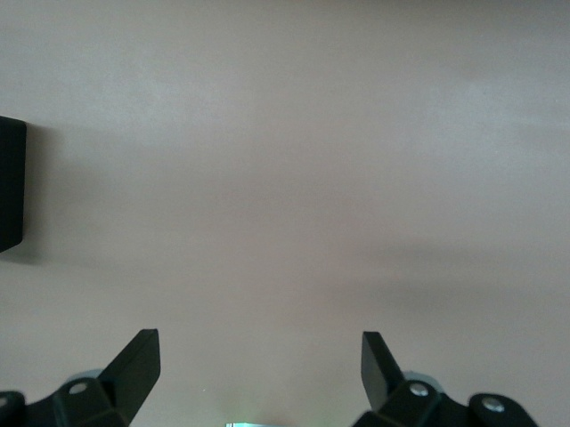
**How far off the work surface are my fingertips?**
The tips are 17.7 inches up.

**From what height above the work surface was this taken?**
It's 23.7 inches up.

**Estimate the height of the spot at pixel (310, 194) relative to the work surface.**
Its height is 0.0 inches.

